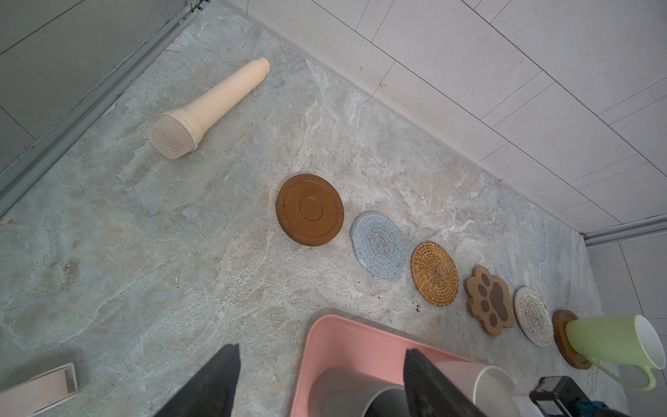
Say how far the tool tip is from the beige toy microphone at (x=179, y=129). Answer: 30.0cm
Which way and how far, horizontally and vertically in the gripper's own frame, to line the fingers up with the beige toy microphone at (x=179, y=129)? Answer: left by 17.6cm, up by 5.0cm
